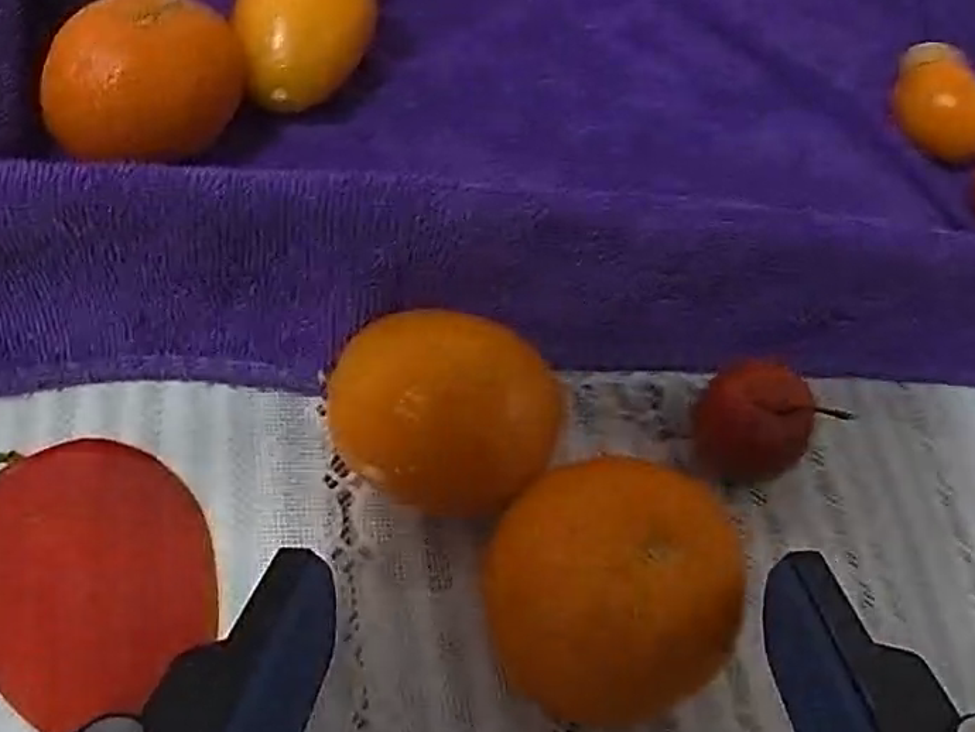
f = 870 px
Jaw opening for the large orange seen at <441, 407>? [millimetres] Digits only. 34
